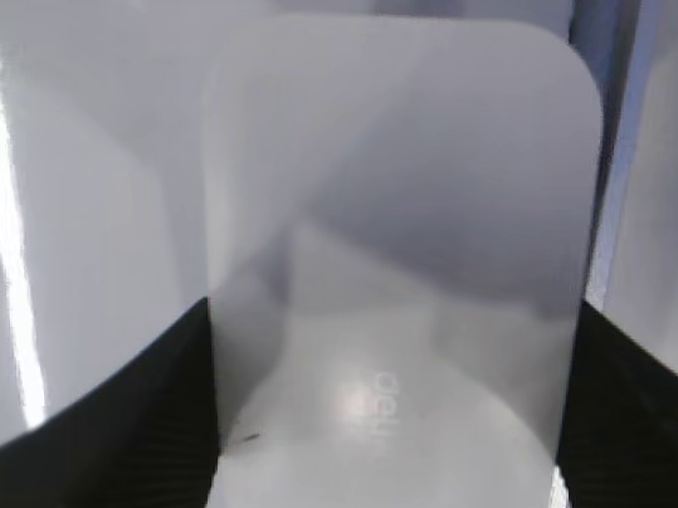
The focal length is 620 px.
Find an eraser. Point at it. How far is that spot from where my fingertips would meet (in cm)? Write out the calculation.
Where the fingertips would meet: at (385, 331), depth ≈ 12.1 cm
Eraser: at (401, 175), depth ≈ 9.5 cm
Ahead = object depth - fingertip depth = 9.5 - 12.1 = -2.6 cm
Right of the fingertips ≈ 0.3 cm
Down from the fingertips ≈ -3.0 cm
Distance = sqrt(ahead^2 + right^2 + down^2) = sqrt((-2.6)^2 + 0.3^2 + (-3.0)^2) = 4.0 cm
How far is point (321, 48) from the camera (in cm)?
9.1
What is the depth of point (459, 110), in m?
0.092
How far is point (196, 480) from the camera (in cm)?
9.8
